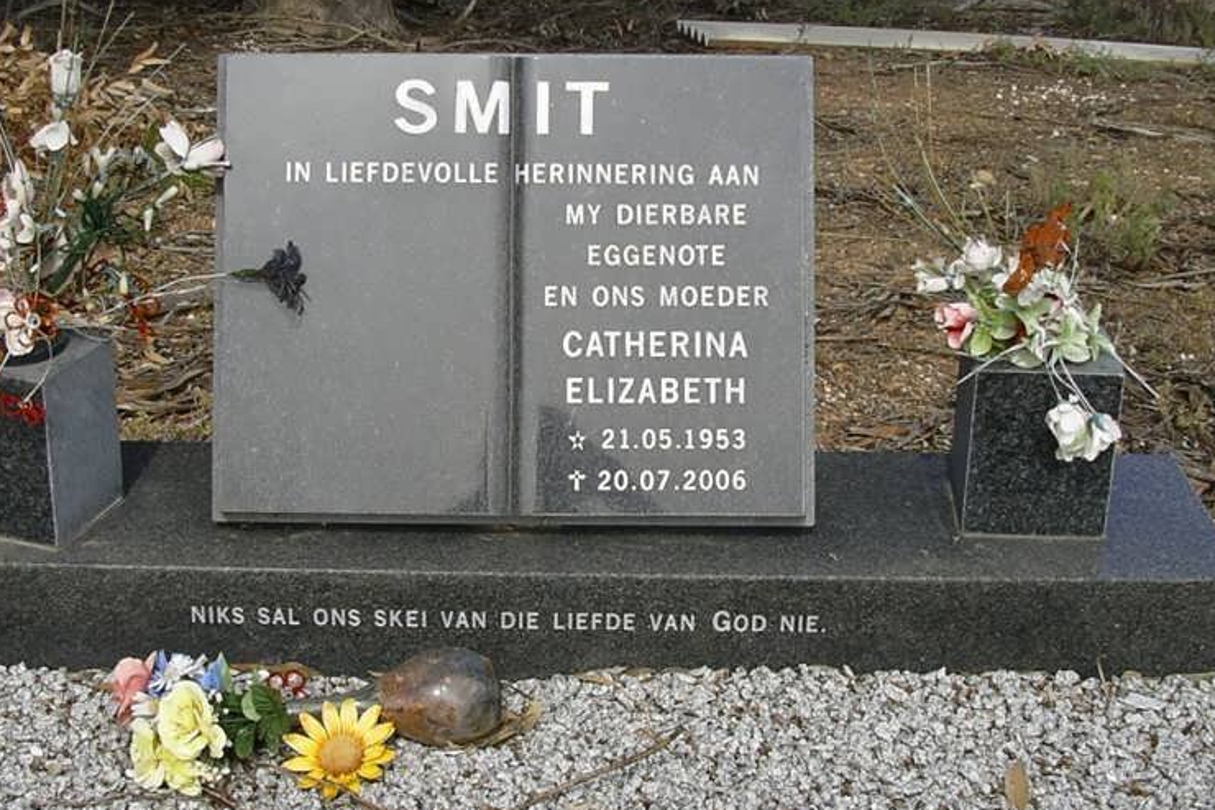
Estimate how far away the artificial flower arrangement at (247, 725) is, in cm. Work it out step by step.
Edges: (115, 717), (391, 721)
Physical span ≈ 27.9 cm
Span in the image = √((391 − 115)² + (721 − 717)²) = 276 px
Focal length ≈ 2160 px
Distance from the camera = focal length × physical span ÷ span in the image = 2160 × 27.9 ÷ 276 = 218.3 cm
